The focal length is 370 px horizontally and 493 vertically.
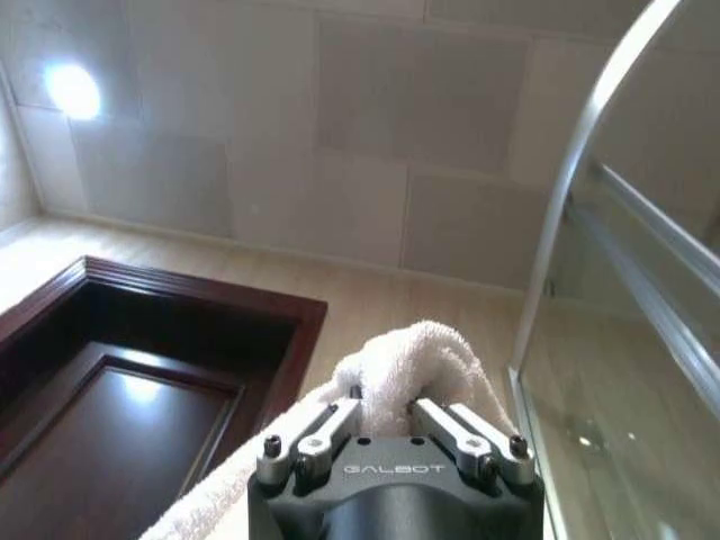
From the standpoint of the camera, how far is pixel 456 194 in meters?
1.14

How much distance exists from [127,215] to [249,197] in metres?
0.51

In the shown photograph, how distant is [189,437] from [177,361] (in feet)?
0.77

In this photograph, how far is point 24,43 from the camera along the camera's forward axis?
1190 millimetres

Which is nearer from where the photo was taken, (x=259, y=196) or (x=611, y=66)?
(x=611, y=66)

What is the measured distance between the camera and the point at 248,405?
0.98 meters

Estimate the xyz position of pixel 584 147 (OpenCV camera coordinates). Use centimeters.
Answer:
(42.8, -18.6, 70.5)

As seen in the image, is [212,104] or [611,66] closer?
[611,66]

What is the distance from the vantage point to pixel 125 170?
130.1 centimetres

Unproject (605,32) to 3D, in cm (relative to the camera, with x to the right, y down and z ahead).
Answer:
(62.0, -46.9, 92.9)

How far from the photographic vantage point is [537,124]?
3.388 feet

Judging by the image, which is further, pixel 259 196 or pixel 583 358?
pixel 259 196

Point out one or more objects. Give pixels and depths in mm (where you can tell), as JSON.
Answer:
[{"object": "towel", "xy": [411, 353]}, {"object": "ceiling", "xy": [281, 135], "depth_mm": 1165}]

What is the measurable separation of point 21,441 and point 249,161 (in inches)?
31.72

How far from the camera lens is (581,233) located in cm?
68.8

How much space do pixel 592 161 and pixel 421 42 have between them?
0.52 meters

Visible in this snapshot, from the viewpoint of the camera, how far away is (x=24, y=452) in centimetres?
84.2

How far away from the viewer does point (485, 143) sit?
3.522 ft
